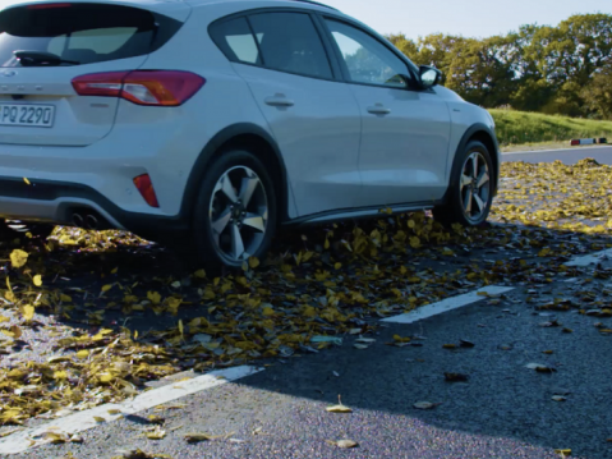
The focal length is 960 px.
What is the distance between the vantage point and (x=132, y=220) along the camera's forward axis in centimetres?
535

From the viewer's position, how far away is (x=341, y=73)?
22.8 ft

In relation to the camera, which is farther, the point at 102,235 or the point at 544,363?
the point at 102,235

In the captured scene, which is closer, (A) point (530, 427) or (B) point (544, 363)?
(A) point (530, 427)

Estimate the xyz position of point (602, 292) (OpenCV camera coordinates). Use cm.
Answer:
(182, 39, 603)

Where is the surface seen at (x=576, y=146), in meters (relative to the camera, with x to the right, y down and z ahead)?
(7.70, -2.37, 27.79)

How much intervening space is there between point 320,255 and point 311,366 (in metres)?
2.87

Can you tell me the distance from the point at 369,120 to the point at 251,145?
53.6 inches

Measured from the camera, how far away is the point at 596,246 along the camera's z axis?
790 cm

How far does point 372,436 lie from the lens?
3.38 meters

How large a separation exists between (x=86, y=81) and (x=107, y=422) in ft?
8.29

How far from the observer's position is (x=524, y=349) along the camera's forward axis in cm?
464

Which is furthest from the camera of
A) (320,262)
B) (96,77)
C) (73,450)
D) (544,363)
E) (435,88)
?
(435,88)

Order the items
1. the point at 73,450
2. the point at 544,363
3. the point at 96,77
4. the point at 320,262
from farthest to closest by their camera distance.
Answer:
1. the point at 320,262
2. the point at 96,77
3. the point at 544,363
4. the point at 73,450

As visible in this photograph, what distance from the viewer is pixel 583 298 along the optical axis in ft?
19.1

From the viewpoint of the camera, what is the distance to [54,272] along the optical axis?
6160 millimetres

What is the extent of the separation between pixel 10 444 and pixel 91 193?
2.35m

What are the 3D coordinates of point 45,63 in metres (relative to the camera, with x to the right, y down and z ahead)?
(-1.53, -0.98, 5.54)

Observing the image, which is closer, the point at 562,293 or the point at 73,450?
the point at 73,450

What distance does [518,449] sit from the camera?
3292 millimetres

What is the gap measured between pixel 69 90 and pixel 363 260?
2.62 m

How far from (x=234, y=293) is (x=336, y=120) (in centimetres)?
166

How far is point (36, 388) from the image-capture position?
3.76 m
